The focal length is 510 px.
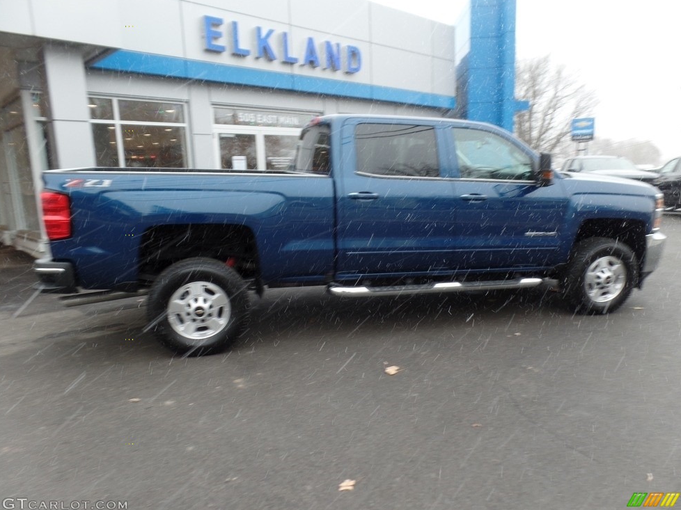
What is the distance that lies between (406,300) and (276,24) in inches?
392

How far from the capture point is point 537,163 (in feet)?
17.0

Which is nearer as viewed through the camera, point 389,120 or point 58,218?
point 58,218

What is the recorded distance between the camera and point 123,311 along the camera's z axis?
20.3 ft

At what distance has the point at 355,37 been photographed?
607 inches

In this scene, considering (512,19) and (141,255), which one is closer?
(141,255)

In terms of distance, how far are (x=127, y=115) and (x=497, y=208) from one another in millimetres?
8990

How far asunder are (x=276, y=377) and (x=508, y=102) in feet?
57.2

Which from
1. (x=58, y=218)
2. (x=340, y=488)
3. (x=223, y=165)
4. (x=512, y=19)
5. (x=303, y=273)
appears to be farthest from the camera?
(x=512, y=19)

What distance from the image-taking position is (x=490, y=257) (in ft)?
16.9

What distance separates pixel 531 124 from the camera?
126 feet

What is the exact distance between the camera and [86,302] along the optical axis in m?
4.24

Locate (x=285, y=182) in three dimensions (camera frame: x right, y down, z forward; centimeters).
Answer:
(-49, -64, 449)

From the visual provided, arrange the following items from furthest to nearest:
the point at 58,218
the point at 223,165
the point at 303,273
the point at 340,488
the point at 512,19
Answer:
1. the point at 512,19
2. the point at 223,165
3. the point at 303,273
4. the point at 58,218
5. the point at 340,488

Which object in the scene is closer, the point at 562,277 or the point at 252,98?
the point at 562,277

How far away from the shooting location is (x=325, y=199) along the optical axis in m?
4.59

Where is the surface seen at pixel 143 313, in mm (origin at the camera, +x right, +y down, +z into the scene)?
(-2354, 698, 6088)

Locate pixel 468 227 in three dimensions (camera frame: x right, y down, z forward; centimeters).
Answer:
(126, -27, 502)

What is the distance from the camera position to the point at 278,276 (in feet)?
15.3

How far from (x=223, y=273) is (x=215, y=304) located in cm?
28

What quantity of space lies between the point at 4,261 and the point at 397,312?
8.44 metres

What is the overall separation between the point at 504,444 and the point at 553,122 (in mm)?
40781

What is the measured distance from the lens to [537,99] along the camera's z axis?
125 feet
